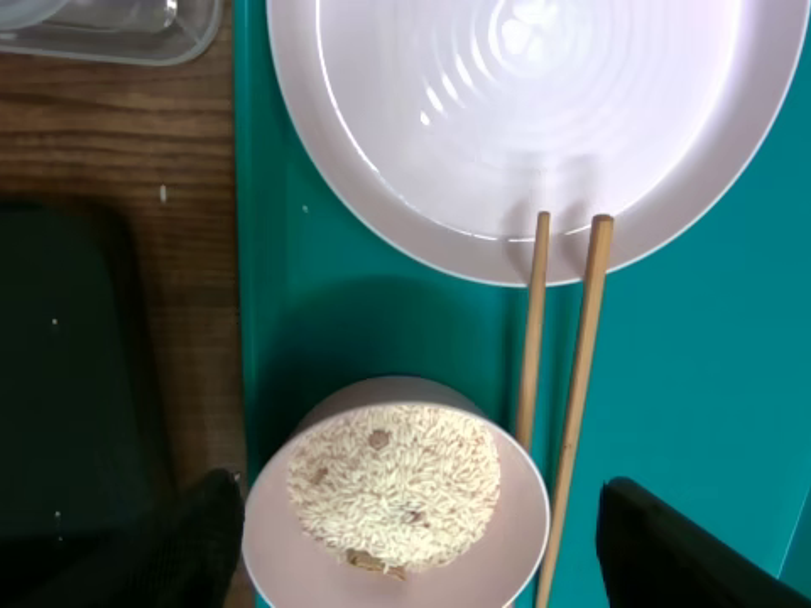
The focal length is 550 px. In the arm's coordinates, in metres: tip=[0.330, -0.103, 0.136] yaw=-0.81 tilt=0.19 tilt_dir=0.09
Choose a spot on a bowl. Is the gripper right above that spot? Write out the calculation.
Bowl: at (298, 575)
Spot straight below the gripper: (380, 286)
Gap right in the picture ≈ -0.038 m
Gap up in the picture ≈ -0.118 m
Picture right, in the arm's axes = (cos(yaw), sin(yaw)) = (cos(-0.81), sin(-0.81)) = (0.689, -0.724)
Picture up, in the arm's axes = (-sin(yaw), cos(yaw)) = (0.724, 0.689)
Move = gap right × picture right + gap up × picture up = -0.038 × (0.689, -0.724) + (-0.118) × (0.724, 0.689) = (-0.112, -0.054) m
Target = tip + move = (0.330, -0.103) + (-0.112, -0.054) = (0.218, -0.157) m
Length of the move = √((-0.112)² + (-0.054)²) = 0.124 m
Lined up (within 0.02 m)? 0.124 ≥ 0.02, so no
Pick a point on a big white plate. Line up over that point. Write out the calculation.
Big white plate: at (490, 110)
Spot straight below the gripper: (380, 286)
Gap right in the picture ≈ 0.042 m
Gap up in the picture ≈ 0.069 m
Picture right, in the arm's axes = (cos(yaw), sin(yaw)) = (cos(-0.81), sin(-0.81)) = (0.689, -0.724)
Picture up, in the arm's axes = (-sin(yaw), cos(yaw)) = (0.724, 0.689)
Move = gap right × picture right + gap up × picture up = 0.042 × (0.689, -0.724) + 0.069 × (0.724, 0.689) = (0.079, 0.017) m
Target = tip + move = (0.330, -0.103) + (0.079, 0.017) = (0.409, -0.086) m
Length of the move = √(0.079² + 0.017²) = 0.081 m
Already lined up (within 0.02 m)? 0.081 ≥ 0.02, so no
